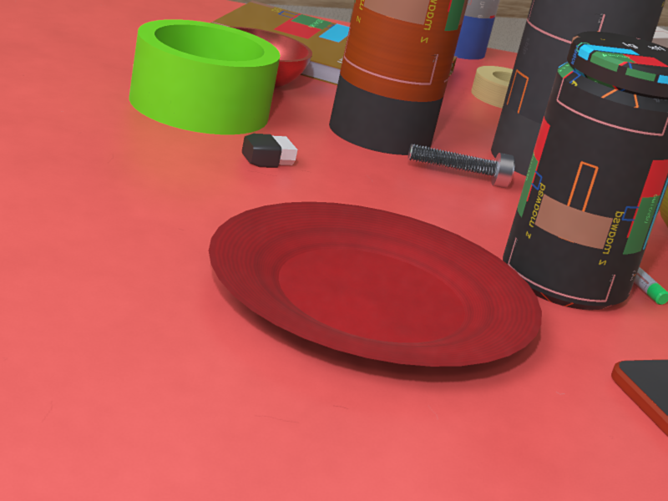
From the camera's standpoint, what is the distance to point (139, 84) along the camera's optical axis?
2.598ft

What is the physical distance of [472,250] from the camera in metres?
0.665

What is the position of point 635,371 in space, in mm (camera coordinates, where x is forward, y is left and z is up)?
(585, -150, -60)

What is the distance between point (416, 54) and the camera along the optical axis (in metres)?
0.792

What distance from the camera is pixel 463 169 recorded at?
0.802 metres

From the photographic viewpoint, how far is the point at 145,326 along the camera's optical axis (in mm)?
544

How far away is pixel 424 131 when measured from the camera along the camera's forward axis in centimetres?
82.7

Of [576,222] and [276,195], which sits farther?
[276,195]

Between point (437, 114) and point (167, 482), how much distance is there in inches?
17.82

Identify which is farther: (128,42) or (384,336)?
(128,42)

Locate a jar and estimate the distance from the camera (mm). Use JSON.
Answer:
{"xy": [594, 174], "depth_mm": 618}

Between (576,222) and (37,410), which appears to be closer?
(37,410)

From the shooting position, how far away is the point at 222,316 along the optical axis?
0.567 metres

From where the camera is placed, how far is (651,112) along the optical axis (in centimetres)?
60.1

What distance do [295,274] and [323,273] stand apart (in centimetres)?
1.7

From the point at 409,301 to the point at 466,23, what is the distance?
0.530 m

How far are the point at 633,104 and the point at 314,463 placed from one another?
0.850 feet

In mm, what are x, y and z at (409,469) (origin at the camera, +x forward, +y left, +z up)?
(485, -31, -90)
